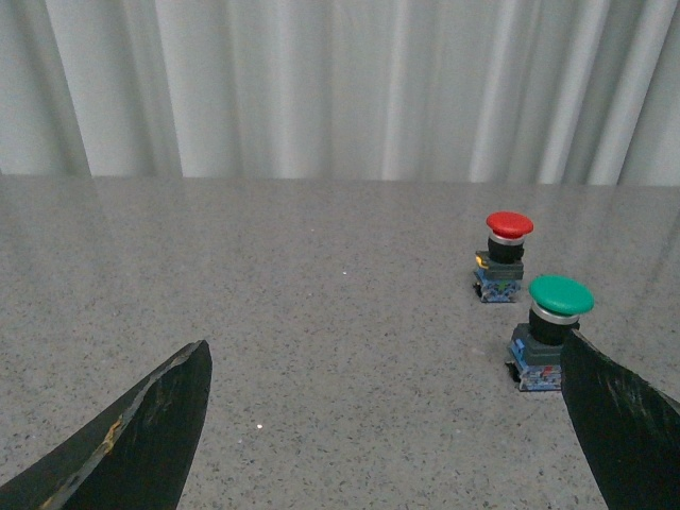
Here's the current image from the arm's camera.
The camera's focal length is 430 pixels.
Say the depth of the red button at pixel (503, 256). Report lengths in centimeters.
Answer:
Approx. 37.0 centimetres.
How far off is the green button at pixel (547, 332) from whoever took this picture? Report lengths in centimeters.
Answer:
Approx. 27.7 centimetres.
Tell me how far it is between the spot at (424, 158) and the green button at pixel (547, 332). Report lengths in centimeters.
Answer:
Approx. 46.4 centimetres.
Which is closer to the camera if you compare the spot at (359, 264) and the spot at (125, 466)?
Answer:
The spot at (125, 466).
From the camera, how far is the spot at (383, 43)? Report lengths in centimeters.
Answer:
Approx. 60.7 centimetres.
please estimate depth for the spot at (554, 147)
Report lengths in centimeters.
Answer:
Approx. 65.5 centimetres.
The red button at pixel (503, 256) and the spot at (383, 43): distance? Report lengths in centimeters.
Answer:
Approx. 39.8 centimetres.
